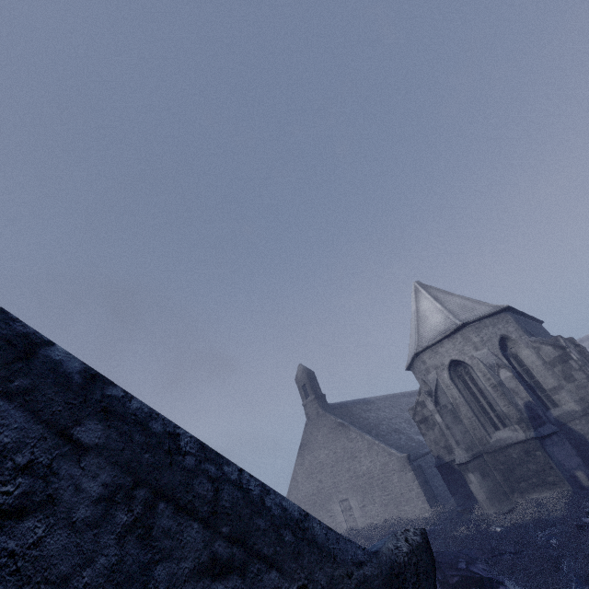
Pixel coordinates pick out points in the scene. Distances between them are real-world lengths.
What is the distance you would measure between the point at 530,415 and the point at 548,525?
12.5ft

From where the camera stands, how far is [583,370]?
41.4ft

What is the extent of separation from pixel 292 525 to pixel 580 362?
16822 mm

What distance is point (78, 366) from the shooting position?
138cm

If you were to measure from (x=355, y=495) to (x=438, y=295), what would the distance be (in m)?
15.6

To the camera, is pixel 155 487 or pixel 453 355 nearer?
pixel 155 487

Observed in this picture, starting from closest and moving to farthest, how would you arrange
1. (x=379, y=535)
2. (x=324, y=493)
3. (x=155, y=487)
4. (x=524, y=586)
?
(x=155, y=487) → (x=524, y=586) → (x=379, y=535) → (x=324, y=493)

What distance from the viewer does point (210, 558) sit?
114 cm

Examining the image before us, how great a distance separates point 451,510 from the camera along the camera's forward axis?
54.9ft

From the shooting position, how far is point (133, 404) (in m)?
1.41

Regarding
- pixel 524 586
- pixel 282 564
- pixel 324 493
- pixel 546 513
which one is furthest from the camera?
pixel 324 493

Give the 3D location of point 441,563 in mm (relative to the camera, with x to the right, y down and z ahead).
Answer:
(4318, 7919, 8664)

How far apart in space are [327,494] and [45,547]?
27211 mm

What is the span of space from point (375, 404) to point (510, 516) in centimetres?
1909

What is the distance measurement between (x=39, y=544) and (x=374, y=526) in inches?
991

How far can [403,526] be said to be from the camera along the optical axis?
53.0ft

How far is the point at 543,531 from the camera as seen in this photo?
9.28 meters

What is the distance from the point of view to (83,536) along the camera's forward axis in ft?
3.27

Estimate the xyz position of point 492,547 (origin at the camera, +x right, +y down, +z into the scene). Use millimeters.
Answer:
(6208, 7908, 9219)

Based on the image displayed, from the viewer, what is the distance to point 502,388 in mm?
13289

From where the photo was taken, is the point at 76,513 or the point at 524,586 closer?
the point at 76,513

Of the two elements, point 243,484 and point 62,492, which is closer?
point 62,492

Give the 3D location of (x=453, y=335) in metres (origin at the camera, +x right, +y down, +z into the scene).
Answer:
(8.21, 2.12, 15.23)
